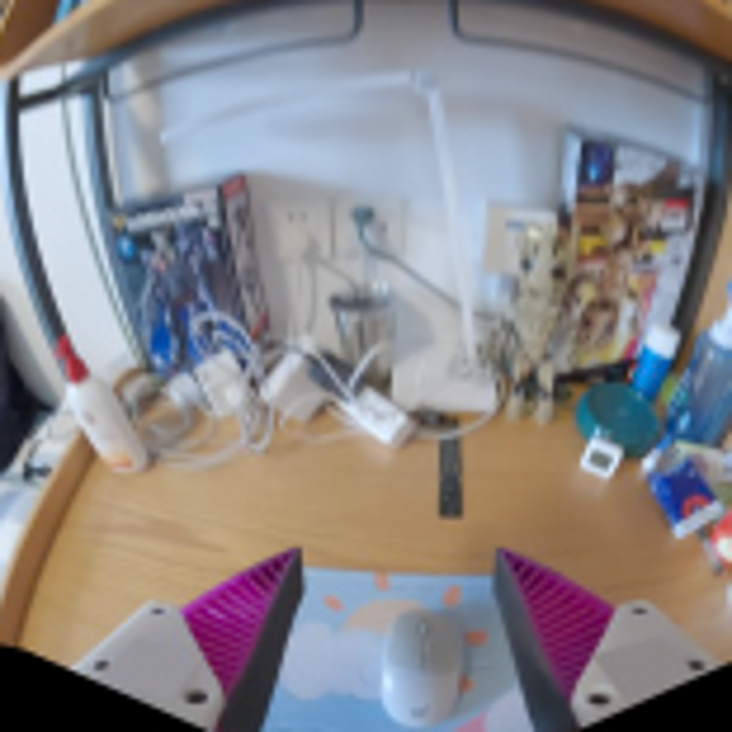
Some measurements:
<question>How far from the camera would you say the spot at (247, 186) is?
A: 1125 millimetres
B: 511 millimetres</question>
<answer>B</answer>
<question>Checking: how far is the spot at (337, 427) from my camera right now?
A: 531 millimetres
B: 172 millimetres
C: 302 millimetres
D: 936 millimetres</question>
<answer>A</answer>
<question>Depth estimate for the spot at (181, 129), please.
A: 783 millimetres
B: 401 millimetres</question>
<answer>B</answer>
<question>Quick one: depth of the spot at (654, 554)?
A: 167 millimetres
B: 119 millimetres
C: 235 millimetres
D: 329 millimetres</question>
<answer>D</answer>
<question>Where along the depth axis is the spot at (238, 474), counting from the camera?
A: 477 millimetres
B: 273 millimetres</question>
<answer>A</answer>
